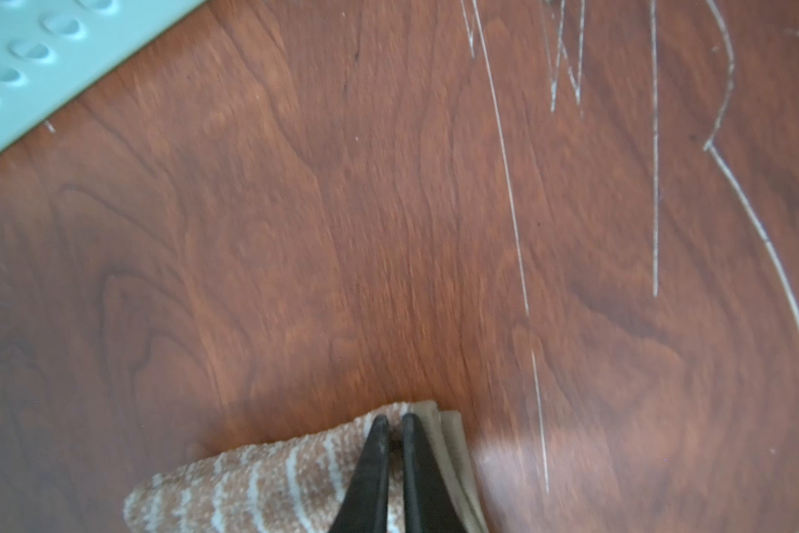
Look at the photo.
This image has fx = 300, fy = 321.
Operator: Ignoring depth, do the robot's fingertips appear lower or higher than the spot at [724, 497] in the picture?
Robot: Higher.
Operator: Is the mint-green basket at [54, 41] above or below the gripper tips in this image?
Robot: Above.
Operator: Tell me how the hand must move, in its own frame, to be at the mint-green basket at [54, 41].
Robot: 0.120 m left, 0.105 m up and 0.061 m forward.
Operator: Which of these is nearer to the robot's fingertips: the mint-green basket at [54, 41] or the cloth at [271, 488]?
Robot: The cloth.
